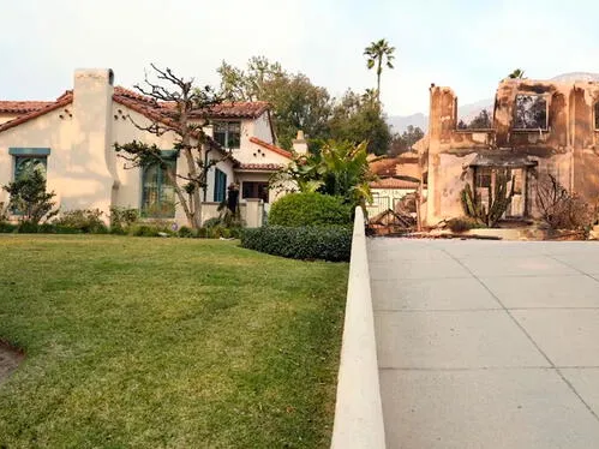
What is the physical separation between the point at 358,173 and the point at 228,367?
39.9ft

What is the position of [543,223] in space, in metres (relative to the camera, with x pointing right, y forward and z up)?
(8.58, 18.85, 0.02)

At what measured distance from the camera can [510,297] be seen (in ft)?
20.0

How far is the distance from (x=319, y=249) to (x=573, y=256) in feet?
15.6

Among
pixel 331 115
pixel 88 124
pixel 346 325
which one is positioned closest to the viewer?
pixel 346 325

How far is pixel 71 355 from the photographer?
183 inches

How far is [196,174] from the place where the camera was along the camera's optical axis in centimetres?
1978

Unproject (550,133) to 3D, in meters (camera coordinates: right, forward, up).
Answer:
(10.20, 21.76, 3.69)

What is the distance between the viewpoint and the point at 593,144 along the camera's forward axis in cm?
2149

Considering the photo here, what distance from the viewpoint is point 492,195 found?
71.0 ft

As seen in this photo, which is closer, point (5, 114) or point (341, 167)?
point (341, 167)

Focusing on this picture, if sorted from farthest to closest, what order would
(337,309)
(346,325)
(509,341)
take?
(337,309) > (509,341) > (346,325)

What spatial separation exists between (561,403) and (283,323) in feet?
9.63

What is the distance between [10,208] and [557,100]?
21.5m

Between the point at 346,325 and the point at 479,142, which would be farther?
the point at 479,142

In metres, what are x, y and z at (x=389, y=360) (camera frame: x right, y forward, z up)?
(0.73, 4.38, -1.10)

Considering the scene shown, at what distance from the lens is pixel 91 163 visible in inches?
808

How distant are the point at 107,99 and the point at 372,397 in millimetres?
20638

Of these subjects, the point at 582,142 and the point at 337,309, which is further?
the point at 582,142

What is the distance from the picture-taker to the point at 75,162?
20589mm

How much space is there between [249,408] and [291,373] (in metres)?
0.69

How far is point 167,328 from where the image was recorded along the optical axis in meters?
5.49

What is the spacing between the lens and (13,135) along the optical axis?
69.7 ft
